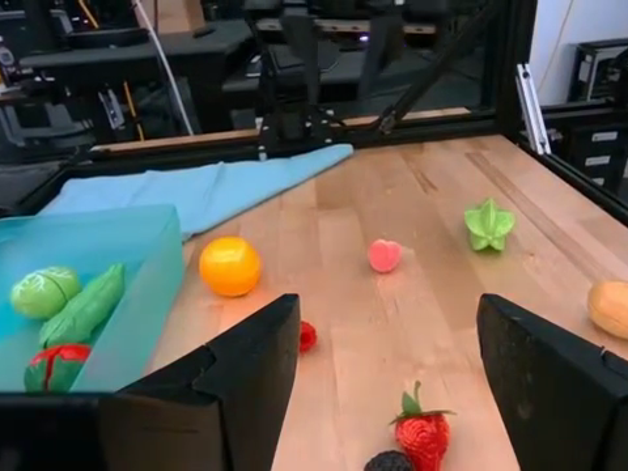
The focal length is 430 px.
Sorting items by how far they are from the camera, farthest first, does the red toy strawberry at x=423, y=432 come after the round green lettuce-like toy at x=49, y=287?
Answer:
Yes
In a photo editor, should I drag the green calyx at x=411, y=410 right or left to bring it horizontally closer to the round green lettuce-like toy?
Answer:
Left
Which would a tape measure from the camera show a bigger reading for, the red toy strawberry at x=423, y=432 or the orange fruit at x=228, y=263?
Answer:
The orange fruit
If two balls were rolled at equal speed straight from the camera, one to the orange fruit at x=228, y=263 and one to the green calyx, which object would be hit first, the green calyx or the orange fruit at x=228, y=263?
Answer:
The green calyx
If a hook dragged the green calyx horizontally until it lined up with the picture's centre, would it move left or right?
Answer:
Left
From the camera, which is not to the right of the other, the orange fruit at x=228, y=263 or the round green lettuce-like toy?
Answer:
The round green lettuce-like toy
